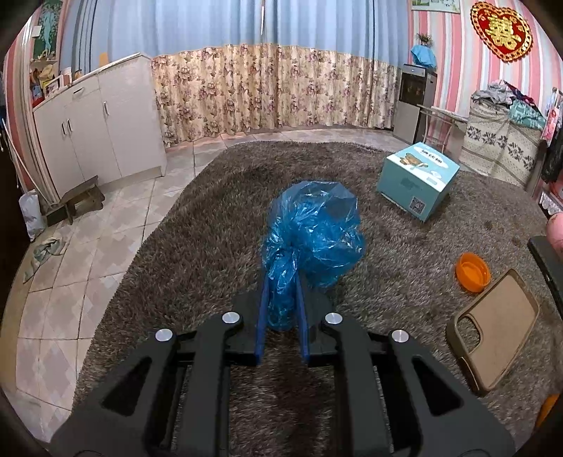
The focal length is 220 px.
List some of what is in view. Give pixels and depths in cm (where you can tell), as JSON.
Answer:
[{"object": "blue plastic bag", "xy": [313, 232], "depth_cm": 11.5}, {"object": "shaggy brown rug", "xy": [197, 225], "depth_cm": 18.5}, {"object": "white cabinet", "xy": [99, 120]}]

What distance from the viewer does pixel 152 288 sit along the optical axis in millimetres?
133

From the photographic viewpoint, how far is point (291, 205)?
126 mm

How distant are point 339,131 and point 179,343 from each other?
2.554 meters

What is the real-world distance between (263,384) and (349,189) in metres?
0.206

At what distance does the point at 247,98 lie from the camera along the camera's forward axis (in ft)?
5.921

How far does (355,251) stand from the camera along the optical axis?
0.379ft

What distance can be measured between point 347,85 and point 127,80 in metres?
2.169

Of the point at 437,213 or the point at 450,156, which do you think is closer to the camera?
the point at 437,213

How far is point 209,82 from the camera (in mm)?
1574

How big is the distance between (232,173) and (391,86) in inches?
112.72

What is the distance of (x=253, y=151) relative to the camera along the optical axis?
303 millimetres

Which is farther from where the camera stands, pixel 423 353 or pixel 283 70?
pixel 283 70

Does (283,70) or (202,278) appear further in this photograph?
(283,70)

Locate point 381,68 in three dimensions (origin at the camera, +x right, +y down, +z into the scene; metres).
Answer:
(1.207, -1.868, 1.904)

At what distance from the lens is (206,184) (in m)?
0.237

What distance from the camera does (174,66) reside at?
4.432 feet

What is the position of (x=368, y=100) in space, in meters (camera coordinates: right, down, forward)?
(1.062, -1.503, 2.175)
